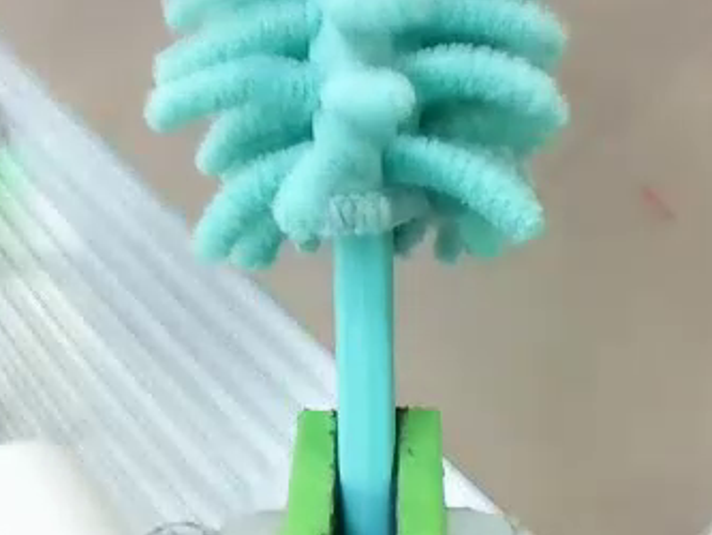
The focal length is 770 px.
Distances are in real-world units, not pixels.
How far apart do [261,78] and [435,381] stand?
43.8cm

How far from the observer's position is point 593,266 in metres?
0.520

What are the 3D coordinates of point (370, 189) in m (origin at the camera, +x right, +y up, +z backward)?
(0.002, 0.012, -0.116)

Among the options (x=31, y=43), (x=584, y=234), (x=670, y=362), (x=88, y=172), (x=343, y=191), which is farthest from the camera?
(x=88, y=172)

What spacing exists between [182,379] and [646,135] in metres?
0.487

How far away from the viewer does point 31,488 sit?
1.096 feet

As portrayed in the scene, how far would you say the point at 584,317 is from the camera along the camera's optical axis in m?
0.512

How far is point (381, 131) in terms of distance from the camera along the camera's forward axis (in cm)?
11.0

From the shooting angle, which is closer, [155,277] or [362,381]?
[362,381]

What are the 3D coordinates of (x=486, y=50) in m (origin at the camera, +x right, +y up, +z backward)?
(0.020, 0.033, -0.113)

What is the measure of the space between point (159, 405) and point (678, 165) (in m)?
0.531

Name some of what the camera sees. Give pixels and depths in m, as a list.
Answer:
- fluffy teal chenille duster (360,5): 0.106 m

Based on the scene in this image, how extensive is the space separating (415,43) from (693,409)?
0.436 meters

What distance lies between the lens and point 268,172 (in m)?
0.123

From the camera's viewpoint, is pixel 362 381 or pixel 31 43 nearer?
pixel 362 381

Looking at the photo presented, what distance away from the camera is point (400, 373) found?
0.543 meters

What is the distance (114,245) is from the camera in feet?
2.712

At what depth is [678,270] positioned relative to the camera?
1.637ft
